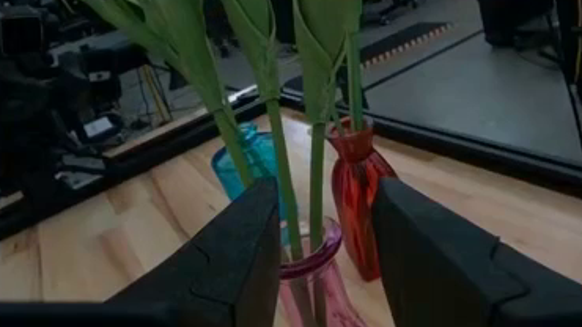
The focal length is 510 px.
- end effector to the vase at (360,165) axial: 22.3 centimetres
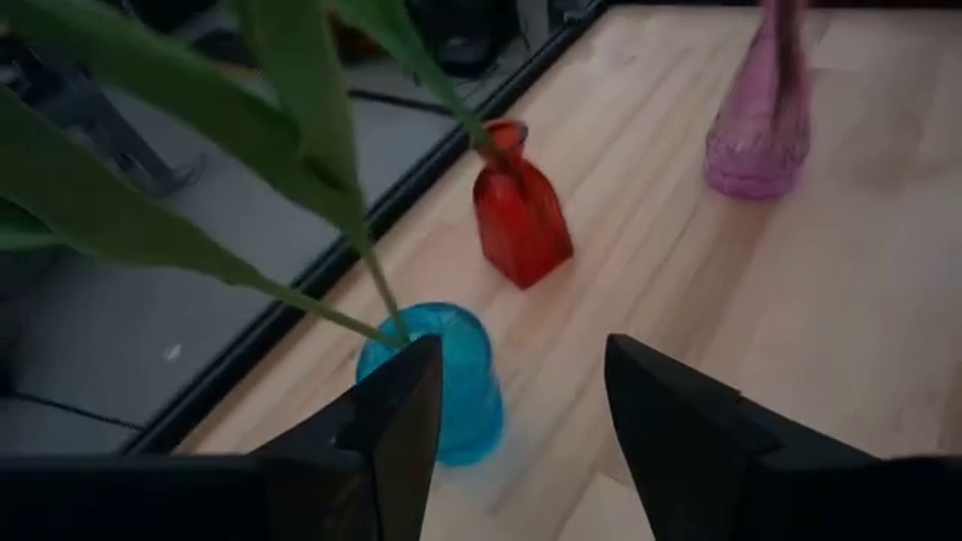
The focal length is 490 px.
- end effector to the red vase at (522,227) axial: 22.1 centimetres
